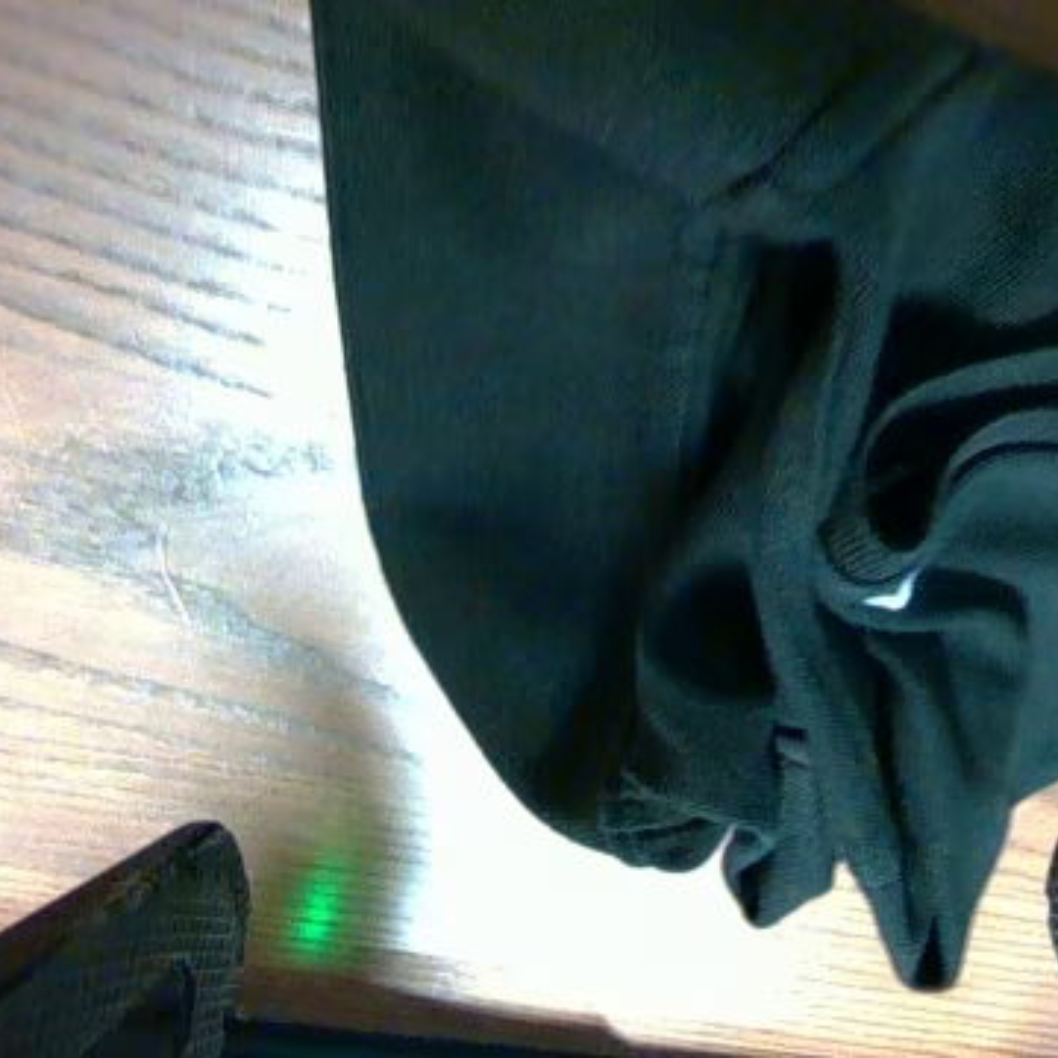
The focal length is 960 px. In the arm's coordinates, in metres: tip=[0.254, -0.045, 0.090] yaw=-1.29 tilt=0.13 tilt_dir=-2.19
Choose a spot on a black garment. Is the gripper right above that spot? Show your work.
Black garment: pixel (841, 327)
Spot straight below the gripper: (604, 431)
Error right in the picture: about 0.039 m
Error up in the picture: about 0.024 m
Picture right, in the arm's axes = (cos(yaw), sin(yaw)) = (cos(-1.29), sin(-1.29)) = (0.277, -0.961)
Picture up, in the arm's axes = (-sin(yaw), cos(yaw)) = (0.961, 0.277)
Move = error right * picture right + error up * picture up = 0.039 * (0.277, -0.961) + 0.024 * (0.961, 0.277) = (0.034, -0.031) m
Target = tip + move = (0.254, -0.045) + (0.034, -0.031) = (0.288, -0.076) m
Length of the move = sqrt(0.034^2 + (-0.031)^2) = 0.046 m
Lined up (within 0.02 m)? 0.046 >= 0.02, so no
